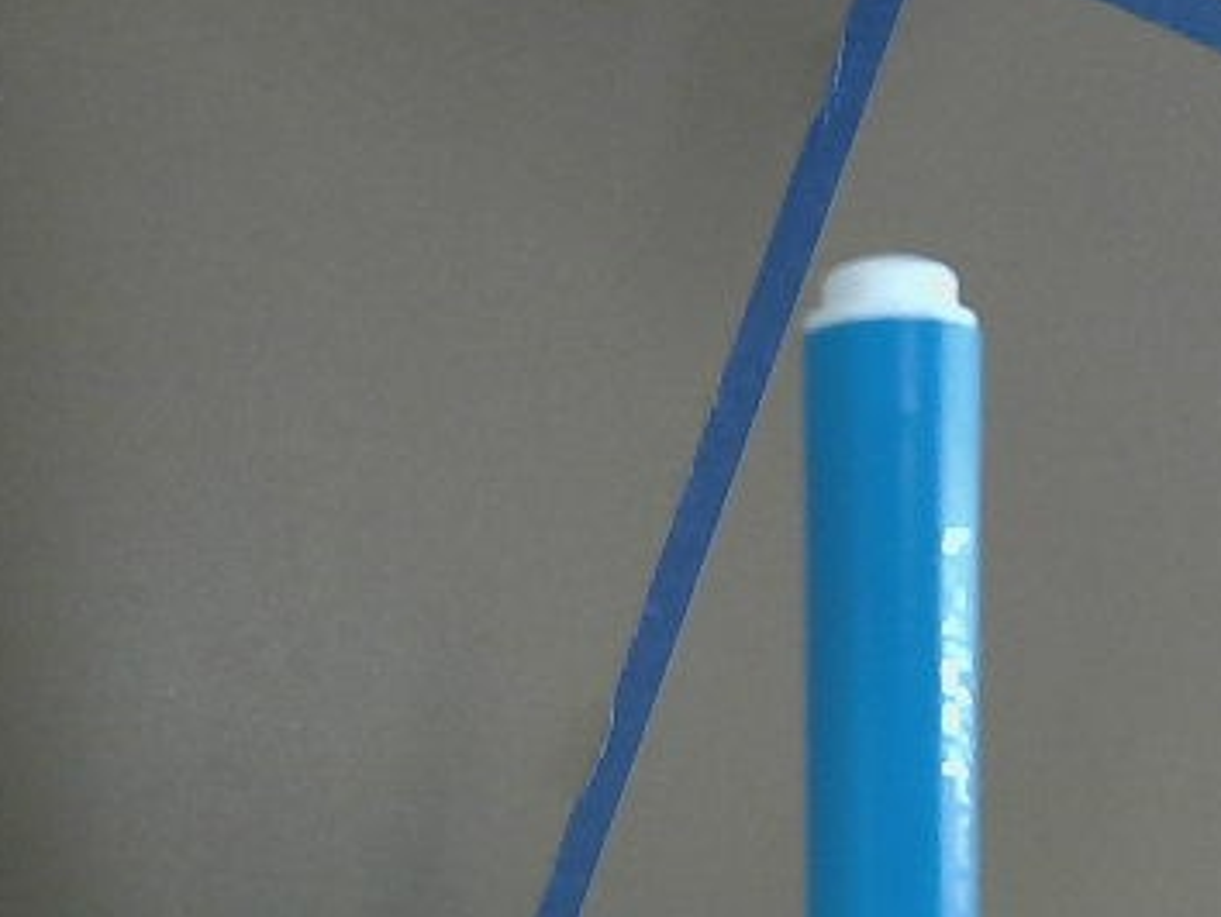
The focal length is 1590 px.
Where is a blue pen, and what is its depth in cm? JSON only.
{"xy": [891, 346], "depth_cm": 12.5}
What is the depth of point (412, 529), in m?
0.348
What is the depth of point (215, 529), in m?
0.339
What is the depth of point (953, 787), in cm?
13.1
